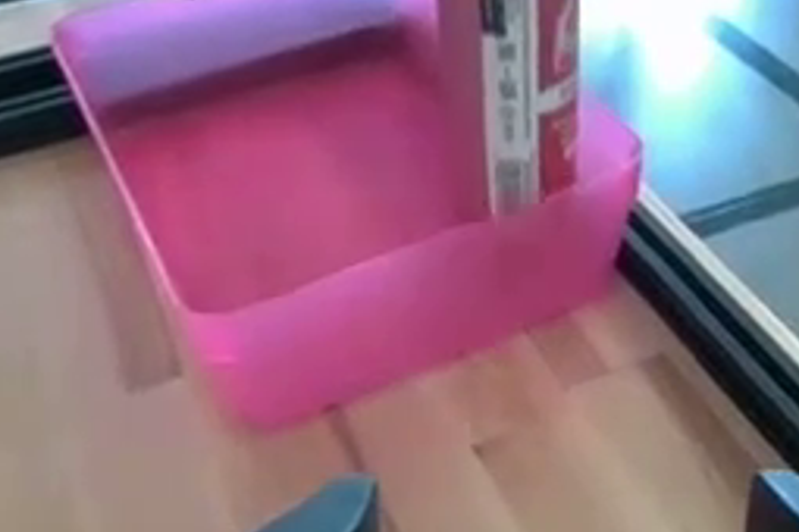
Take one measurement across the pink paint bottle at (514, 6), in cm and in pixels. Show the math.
Real span ≈ 4.8 cm
Edges: (440, 6), (578, 6)
Span in pixels = 578 - 440 = 138 px
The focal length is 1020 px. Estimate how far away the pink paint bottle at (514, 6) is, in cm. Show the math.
Depth = focal length × real span / span in pixels = 1020 × 4.8 / 138 = 35.5 cm
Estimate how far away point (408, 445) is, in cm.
37.5
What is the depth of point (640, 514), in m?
0.348
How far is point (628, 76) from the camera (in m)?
2.191
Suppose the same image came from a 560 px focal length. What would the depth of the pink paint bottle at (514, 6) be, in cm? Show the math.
Depth = focal length × real span / span in pixels = 560 × 4.8 / 138 = 19.5 cm
